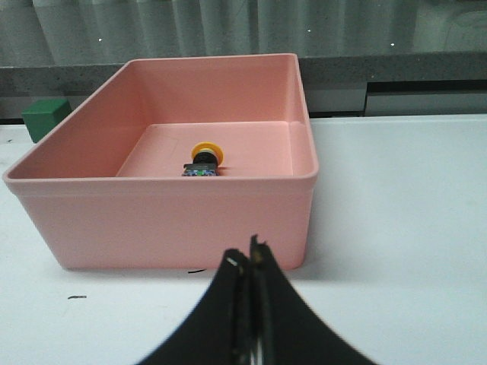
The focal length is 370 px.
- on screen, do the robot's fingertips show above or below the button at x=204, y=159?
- The robot's fingertips appear below the button at x=204, y=159 in the image.
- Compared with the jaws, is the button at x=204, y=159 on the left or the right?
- Left.
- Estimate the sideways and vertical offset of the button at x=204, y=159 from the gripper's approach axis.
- It's 48 mm left and 64 mm down in the gripper's frame.
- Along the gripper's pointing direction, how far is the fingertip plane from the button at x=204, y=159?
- Around 309 mm forward.
